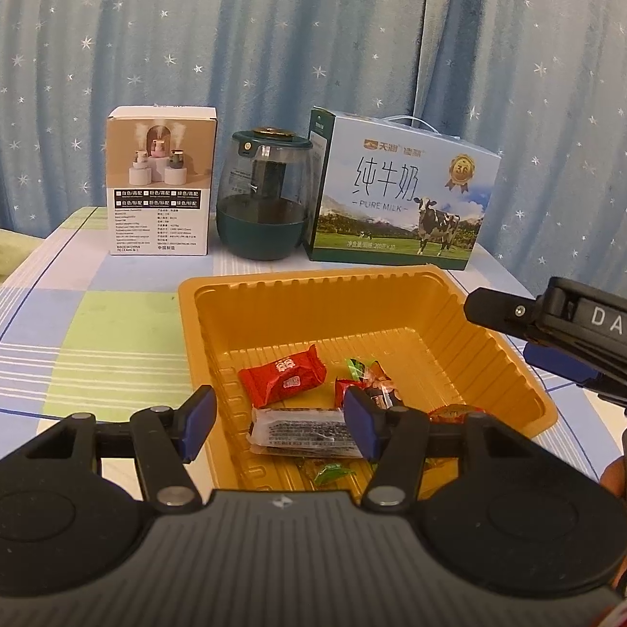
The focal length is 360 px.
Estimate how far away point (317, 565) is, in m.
0.04
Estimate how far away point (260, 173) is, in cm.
41.1
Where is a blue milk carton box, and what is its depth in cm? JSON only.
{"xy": [402, 193], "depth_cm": 45.4}
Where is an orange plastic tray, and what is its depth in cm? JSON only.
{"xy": [388, 299], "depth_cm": 35.2}
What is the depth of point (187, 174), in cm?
40.2
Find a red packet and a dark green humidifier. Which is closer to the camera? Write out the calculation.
Red packet: at (281, 378), depth ~ 27.2 cm
Dark green humidifier: at (265, 193), depth ~ 42.8 cm
Comparison: 27.2 < 42.8
Closer to the camera: red packet
